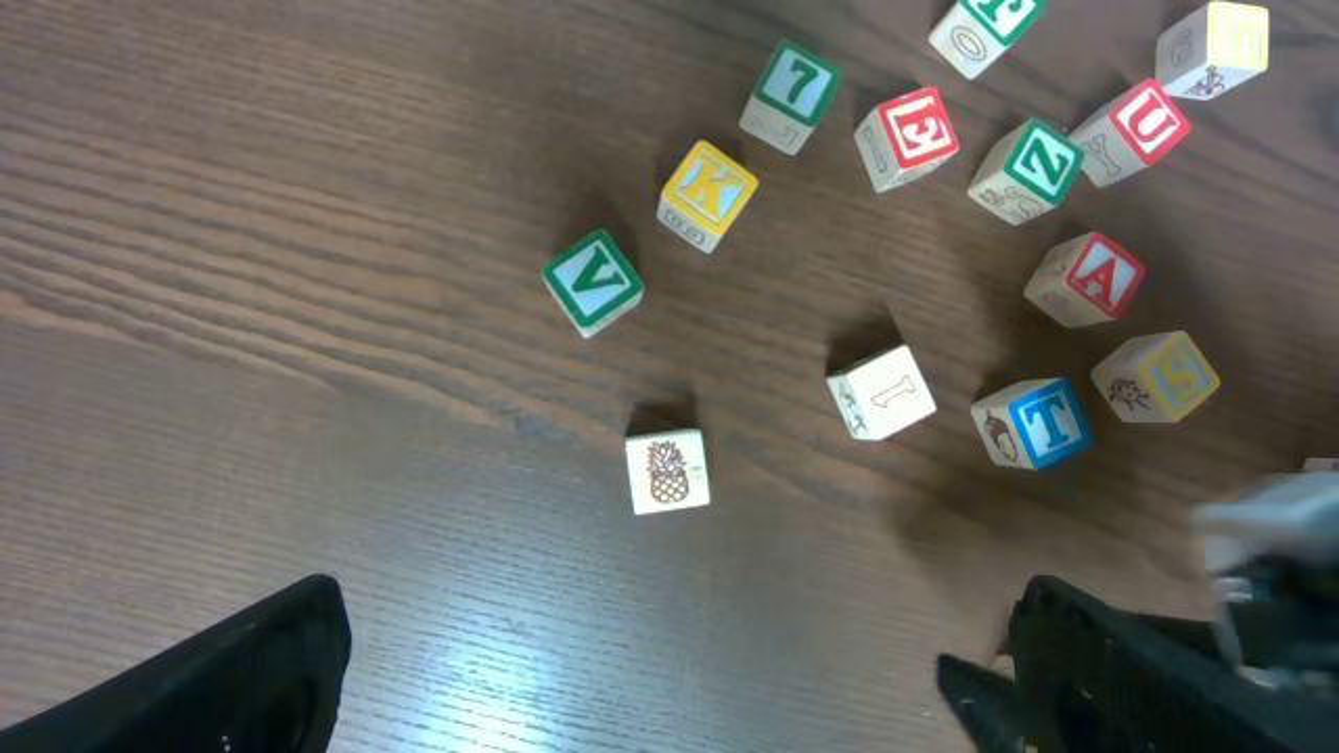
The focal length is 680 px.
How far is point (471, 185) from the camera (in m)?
0.297
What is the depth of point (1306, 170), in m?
0.340
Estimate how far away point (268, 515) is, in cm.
27.9
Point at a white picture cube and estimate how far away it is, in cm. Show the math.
Location: (881, 390)
Opposite edges: (842, 415), (921, 377)
Apparent size = √((921 - 842)² + (415 - 377)²) = 88 px
True size ≈ 3.6 cm
Distance = focal length · true size / apparent size = 680 · 3.6 / 88 = 27.8 cm
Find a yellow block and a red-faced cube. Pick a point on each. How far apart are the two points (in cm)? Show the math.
Yellow block: at (708, 189), depth ≈ 27.5 cm
Red-faced cube: at (904, 134), depth ≈ 28.7 cm
Offset across the image ≈ 8.8 cm
Depth offset = 28.7 - 27.5 = 1.2 cm
Straight-line distance = √(offset across the image² + depth offset²) = √(8.8² + 1.2²) = 8.9 cm
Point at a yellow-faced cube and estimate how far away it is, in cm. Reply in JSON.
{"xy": [1155, 377], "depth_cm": 29.1}
